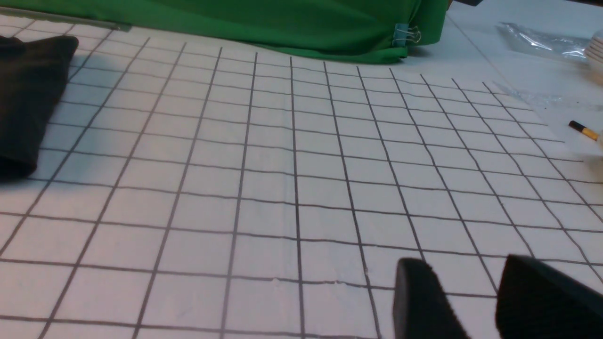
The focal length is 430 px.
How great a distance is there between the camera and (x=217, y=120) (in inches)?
16.89

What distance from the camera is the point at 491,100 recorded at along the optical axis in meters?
0.565

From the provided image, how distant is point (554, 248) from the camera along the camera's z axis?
14.08 inches

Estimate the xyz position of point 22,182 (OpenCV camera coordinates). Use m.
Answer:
(-0.215, 0.004, 0.321)

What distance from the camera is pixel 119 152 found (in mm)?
367

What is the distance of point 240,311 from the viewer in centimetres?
26.4

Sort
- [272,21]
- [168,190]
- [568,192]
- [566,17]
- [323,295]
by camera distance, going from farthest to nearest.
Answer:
[566,17]
[272,21]
[568,192]
[168,190]
[323,295]

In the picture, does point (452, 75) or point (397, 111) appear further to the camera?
point (452, 75)

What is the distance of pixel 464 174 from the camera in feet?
1.383

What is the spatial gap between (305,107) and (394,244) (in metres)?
0.206

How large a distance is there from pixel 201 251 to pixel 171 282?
3.1cm

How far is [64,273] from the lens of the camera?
0.267 metres

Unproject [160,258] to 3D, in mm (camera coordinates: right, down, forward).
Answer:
(-100, 54, 286)

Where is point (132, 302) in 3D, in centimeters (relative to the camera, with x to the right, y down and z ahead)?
(-10.7, 7.5, 25.7)

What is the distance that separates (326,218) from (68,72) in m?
0.299

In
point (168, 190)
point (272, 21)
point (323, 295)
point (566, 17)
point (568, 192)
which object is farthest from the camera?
point (566, 17)

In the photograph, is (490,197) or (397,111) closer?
(490,197)

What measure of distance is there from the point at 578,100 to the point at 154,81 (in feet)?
1.881

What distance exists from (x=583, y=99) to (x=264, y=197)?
52.9cm

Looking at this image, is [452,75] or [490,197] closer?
[490,197]

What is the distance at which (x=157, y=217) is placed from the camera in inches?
12.41

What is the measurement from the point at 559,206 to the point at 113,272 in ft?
1.267

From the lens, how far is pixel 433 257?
327 mm
